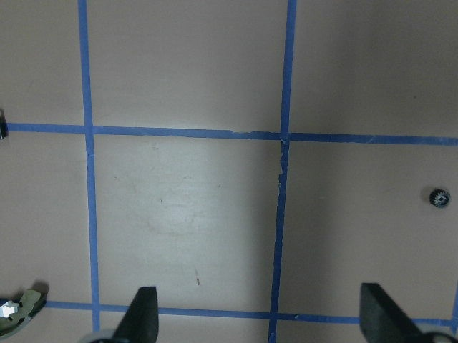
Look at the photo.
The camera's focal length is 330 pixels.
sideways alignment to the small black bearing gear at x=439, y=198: right 24.2 cm
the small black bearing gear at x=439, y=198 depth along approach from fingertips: 25.0 cm
